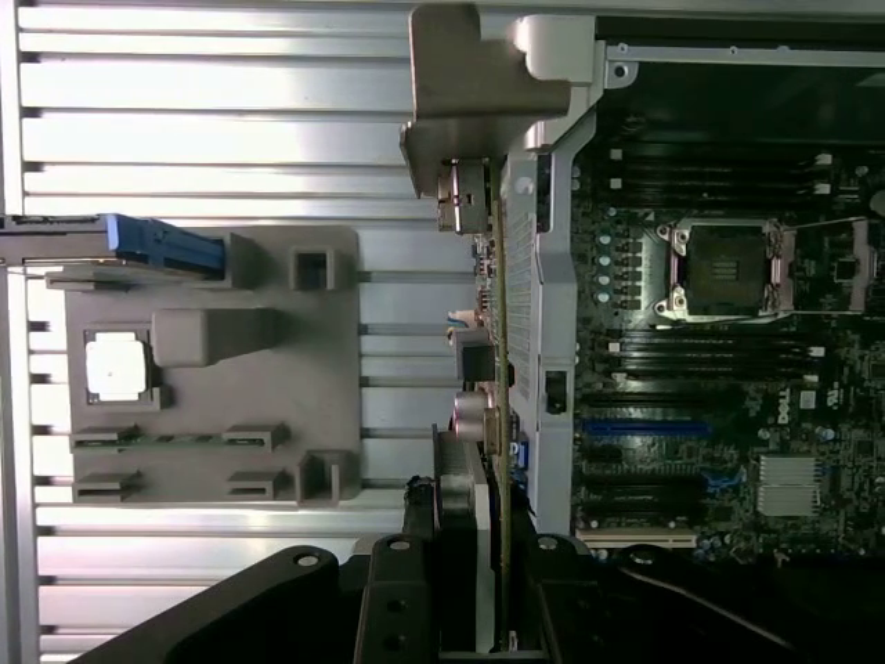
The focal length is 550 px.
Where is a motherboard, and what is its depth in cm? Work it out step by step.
Location: (729, 376)
Edges: (728, 145), (728, 559)
Apparent span = 559 - 145 = 414 px
Real span ≈ 30.5 cm
Distance from the camera = focal length * real span / apparent span = 550 * 30.5 / 414 = 40.5 cm
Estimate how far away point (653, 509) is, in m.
0.403
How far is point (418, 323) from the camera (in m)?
0.413
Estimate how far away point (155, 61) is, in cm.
40.1
